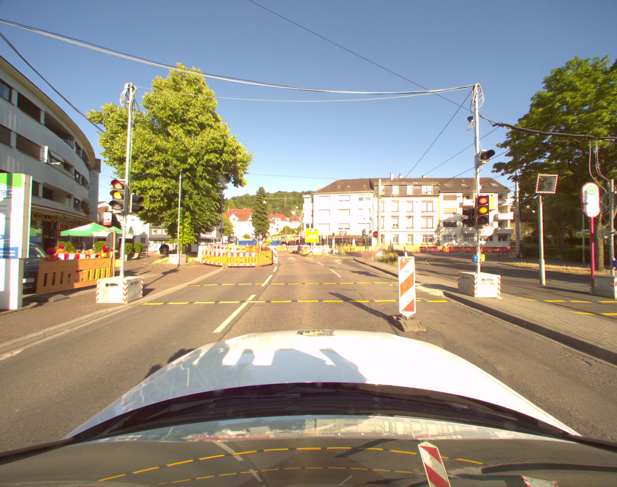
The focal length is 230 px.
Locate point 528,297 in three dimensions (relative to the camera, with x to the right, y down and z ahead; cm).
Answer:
(655, 166, 700)

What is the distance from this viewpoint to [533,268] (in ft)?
49.0

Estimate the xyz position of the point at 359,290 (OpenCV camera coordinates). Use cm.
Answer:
(151, 157, 749)

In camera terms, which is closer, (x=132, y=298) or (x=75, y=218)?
(x=132, y=298)

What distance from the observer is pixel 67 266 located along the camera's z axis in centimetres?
687

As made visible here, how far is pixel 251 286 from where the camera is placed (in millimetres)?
8447

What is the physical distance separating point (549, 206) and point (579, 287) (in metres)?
21.3

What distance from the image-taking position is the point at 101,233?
16516mm

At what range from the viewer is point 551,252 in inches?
880

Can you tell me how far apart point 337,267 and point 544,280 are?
988 centimetres

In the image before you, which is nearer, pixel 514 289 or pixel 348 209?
pixel 514 289

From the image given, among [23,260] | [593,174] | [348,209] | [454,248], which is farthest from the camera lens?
[348,209]

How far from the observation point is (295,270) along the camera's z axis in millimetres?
13012

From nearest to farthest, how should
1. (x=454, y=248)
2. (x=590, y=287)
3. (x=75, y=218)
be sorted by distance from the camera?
(x=590, y=287) → (x=75, y=218) → (x=454, y=248)

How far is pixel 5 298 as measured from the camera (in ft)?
17.2

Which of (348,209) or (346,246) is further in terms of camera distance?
(348,209)

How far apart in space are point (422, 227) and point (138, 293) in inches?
1922

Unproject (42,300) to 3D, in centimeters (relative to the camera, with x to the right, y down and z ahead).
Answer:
(-706, 151, 604)

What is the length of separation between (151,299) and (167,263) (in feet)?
29.4

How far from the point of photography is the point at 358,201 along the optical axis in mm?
48385

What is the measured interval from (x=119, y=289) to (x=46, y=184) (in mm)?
19862

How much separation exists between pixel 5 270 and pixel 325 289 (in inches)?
311

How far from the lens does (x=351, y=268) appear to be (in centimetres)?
1410
